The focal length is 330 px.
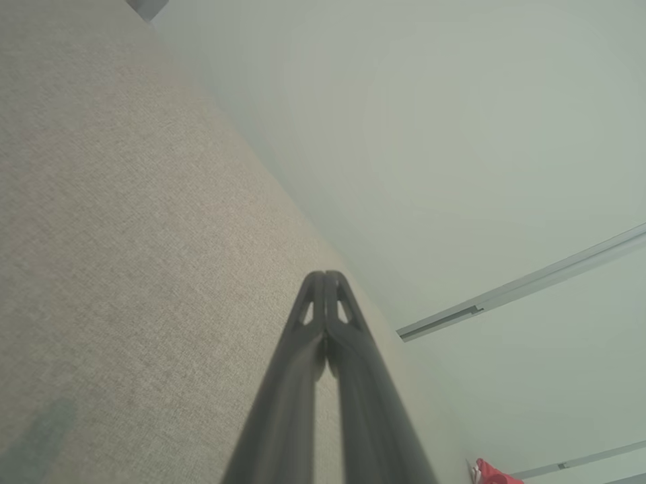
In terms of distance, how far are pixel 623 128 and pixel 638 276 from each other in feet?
1.43

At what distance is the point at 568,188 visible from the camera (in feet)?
2.43

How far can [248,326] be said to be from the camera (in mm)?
246

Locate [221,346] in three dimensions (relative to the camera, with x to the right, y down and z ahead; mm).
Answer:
(-68, 70, 217)

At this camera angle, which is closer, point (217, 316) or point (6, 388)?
point (6, 388)

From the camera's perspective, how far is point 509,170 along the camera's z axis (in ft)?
2.40

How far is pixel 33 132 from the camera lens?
0.599 feet

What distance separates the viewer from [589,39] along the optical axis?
591 millimetres

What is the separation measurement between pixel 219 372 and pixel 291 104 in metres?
0.61

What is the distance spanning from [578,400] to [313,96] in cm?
127.2

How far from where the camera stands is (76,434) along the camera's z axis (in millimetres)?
133

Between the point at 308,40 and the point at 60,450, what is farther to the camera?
the point at 308,40

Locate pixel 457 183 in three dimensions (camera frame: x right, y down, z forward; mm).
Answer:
(310, -134, 752)

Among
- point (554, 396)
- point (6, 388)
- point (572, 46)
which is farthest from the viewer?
point (554, 396)

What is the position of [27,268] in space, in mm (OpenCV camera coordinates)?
(-134, 12, 147)

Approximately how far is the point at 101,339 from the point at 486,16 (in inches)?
29.76

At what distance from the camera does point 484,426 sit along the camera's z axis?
1133mm

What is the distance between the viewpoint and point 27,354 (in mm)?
133

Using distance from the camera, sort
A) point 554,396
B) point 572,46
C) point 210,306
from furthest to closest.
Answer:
1. point 554,396
2. point 572,46
3. point 210,306

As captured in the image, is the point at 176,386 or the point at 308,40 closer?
the point at 176,386

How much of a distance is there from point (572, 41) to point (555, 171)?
0.26m

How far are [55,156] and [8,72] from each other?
0.06 meters

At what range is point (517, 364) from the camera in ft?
3.27
